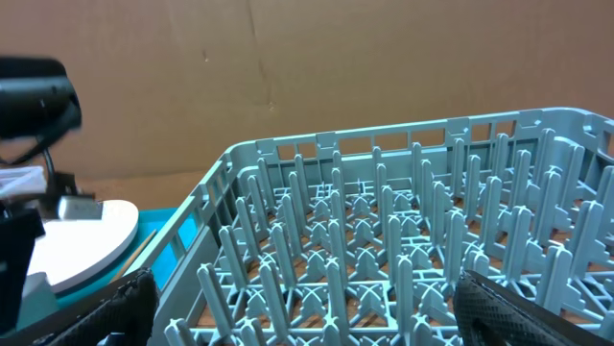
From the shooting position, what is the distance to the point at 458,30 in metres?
0.499

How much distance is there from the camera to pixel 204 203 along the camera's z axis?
373mm

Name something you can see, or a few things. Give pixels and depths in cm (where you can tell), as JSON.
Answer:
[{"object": "white plate", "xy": [77, 240], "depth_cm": 48.1}, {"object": "grey dish rack", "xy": [384, 231]}]

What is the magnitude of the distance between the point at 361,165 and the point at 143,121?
18.68 inches

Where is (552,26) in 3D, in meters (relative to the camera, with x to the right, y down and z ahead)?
(0.385, -0.225, 0.479)

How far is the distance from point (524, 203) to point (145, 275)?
425mm

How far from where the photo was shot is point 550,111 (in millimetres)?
407

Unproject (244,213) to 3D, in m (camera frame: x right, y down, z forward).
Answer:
(-0.071, 0.050, 0.366)

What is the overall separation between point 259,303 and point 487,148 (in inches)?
14.20

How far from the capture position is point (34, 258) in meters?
0.456

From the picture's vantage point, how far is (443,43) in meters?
0.510

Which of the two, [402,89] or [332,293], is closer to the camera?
[332,293]

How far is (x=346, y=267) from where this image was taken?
0.340 m

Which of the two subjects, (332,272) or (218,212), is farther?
(218,212)

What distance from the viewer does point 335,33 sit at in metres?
0.526

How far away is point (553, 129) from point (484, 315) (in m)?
0.449

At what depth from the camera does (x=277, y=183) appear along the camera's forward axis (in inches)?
19.75

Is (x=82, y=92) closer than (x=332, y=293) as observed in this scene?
No
